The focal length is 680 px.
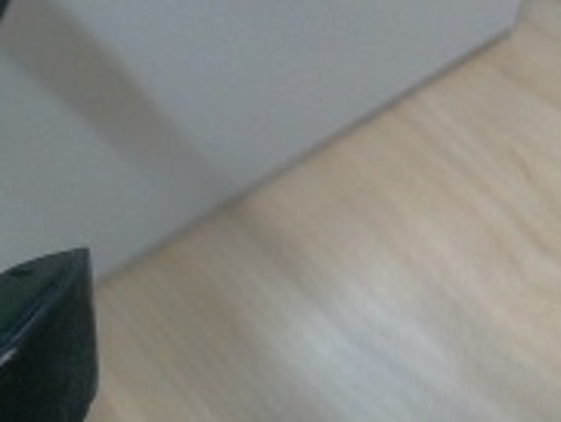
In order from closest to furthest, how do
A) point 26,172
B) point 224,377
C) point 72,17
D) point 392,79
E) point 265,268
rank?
point 72,17
point 26,172
point 224,377
point 265,268
point 392,79

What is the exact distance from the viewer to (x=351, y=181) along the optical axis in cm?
29.1

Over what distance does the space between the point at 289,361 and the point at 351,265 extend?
0.158ft

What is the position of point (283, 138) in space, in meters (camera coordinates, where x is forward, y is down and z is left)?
(0.278, -0.029, -0.001)

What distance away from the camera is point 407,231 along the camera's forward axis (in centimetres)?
27.4

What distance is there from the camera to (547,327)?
0.802 ft

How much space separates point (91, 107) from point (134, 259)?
0.077 m

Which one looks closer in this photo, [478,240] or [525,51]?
[478,240]

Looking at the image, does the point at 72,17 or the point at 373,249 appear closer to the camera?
the point at 72,17

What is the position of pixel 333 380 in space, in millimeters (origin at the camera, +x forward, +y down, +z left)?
(234, 60, -19)

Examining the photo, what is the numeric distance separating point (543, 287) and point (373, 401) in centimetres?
8.3

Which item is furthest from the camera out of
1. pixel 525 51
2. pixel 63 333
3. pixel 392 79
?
pixel 525 51

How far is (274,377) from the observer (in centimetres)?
23.5

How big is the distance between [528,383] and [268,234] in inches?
4.45

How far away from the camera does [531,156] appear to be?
29.8cm

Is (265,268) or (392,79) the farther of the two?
(392,79)

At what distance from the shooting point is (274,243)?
27.1 cm

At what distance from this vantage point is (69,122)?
20.3 centimetres

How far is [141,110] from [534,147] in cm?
17.8

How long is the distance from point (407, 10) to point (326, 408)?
0.161 metres

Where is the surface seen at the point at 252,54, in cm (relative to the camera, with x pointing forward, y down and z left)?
(23.5, -5.3, 0.9)

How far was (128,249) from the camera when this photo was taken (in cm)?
25.8

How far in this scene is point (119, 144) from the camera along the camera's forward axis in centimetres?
22.2
